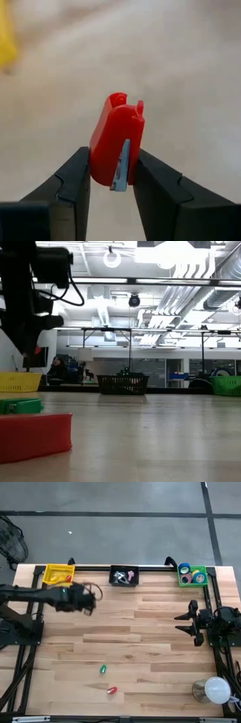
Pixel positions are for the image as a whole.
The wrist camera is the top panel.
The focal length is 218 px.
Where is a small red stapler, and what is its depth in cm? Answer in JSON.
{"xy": [116, 143], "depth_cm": 8.6}
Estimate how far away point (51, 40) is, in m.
0.22
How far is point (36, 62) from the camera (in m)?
0.22
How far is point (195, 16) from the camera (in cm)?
19.3
